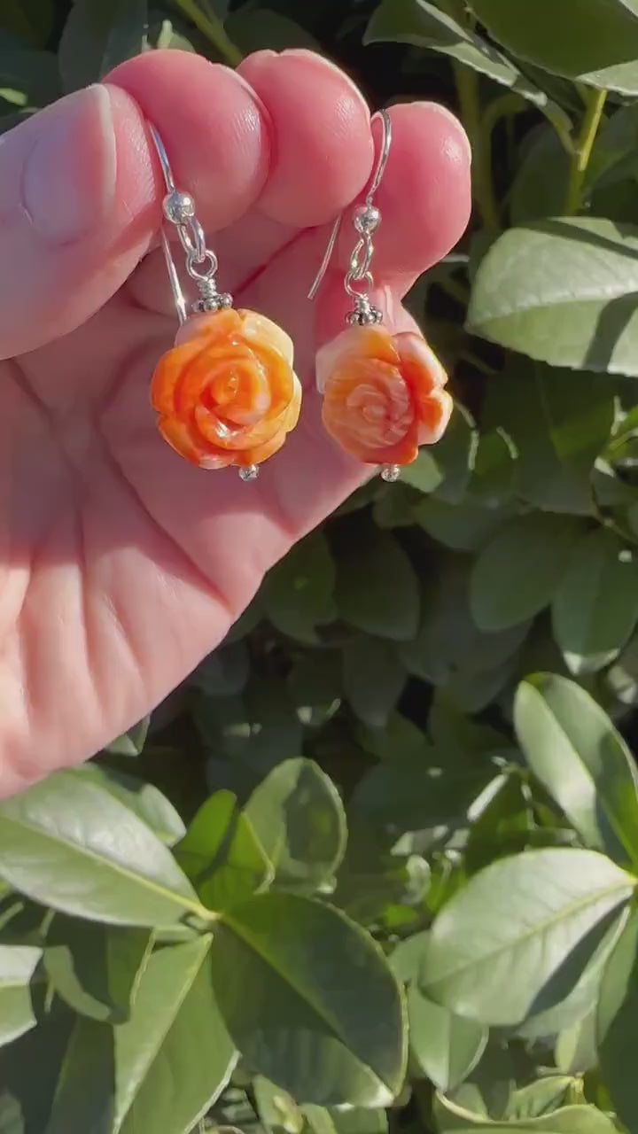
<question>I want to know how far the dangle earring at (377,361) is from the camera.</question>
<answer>18.6 cm.</answer>
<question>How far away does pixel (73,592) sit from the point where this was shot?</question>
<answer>21.5 cm.</answer>
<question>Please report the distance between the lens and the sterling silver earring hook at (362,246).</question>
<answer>18.9 cm.</answer>
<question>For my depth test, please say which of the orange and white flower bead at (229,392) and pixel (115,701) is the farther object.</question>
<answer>Pixel (115,701).</answer>
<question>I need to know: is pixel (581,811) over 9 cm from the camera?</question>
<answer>Yes.</answer>
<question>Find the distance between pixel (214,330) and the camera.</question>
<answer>17.8 cm.</answer>
